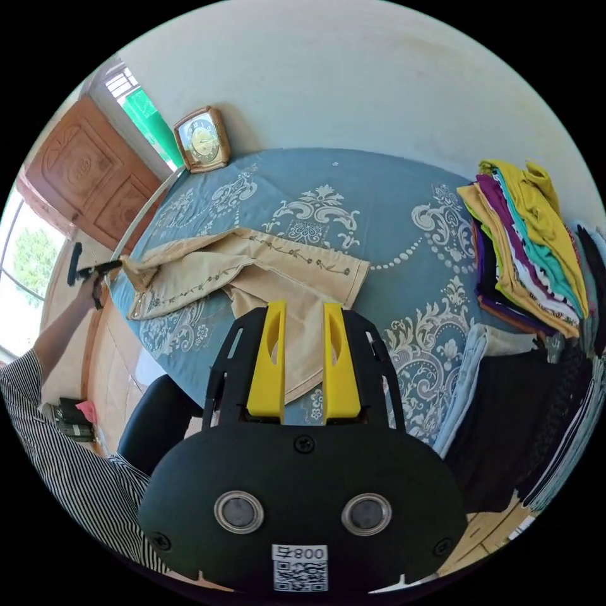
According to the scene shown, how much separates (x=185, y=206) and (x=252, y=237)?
620mm

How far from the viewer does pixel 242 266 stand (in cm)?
37.9

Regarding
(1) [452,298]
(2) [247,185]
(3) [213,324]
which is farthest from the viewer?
(2) [247,185]

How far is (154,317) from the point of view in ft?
1.724

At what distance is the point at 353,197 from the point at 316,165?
26.5 cm

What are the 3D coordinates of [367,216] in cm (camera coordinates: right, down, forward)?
(18.0, -26.7, 45.4)

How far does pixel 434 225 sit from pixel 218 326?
26.51 inches

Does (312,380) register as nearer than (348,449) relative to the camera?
No

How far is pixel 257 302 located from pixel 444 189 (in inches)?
29.12

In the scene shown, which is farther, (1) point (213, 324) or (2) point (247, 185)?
(2) point (247, 185)

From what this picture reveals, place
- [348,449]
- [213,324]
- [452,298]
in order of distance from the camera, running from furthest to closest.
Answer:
[213,324] > [452,298] > [348,449]

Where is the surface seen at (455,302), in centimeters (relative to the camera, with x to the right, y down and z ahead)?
(35.4, -1.5, 32.8)

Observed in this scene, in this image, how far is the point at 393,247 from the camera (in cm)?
40.7

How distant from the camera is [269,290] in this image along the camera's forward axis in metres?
0.403

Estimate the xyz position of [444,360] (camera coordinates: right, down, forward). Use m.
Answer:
(0.299, 0.110, 0.302)

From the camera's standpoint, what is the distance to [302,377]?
0.340 metres

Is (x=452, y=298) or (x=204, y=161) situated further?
(x=204, y=161)

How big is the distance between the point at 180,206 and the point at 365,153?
96.6 centimetres

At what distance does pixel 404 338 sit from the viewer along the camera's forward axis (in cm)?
33.8

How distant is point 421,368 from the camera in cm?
31.1

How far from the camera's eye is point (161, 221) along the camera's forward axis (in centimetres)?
76.3

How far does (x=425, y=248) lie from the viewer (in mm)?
386

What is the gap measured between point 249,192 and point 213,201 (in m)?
0.203
